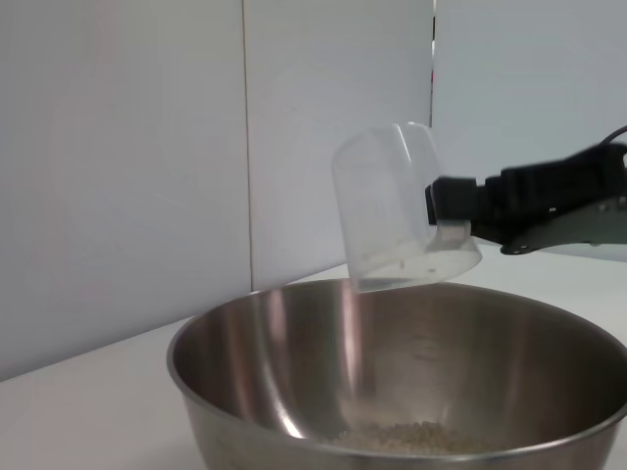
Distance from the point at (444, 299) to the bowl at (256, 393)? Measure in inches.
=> approximately 5.4 inches
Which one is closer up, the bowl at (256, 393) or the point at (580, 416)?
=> the point at (580, 416)
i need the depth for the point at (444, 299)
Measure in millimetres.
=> approximately 394 millimetres
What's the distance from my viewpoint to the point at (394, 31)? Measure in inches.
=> approximately 32.2 inches
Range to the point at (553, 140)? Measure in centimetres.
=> approximately 81.7 centimetres
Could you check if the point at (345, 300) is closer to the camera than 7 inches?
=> no
